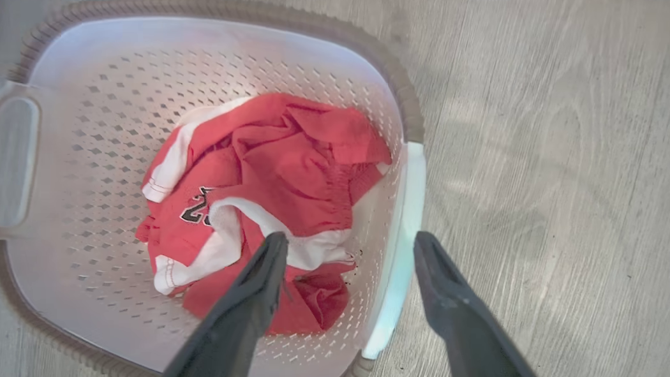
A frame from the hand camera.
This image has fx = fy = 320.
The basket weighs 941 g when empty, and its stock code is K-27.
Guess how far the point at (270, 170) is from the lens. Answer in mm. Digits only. 264
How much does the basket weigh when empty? The basket weighs 941 g when empty.
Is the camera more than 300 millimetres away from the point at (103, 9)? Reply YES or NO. NO
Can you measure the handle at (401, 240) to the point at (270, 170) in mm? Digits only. 153
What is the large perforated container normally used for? Holding laundry
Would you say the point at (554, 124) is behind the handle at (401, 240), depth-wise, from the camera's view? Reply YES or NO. YES
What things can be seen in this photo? A light-coloured basket with red and white clothing in it, on a grey wood-look floor, with dark gripper fingers at the bottom edge.
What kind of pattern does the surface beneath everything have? Wood grain
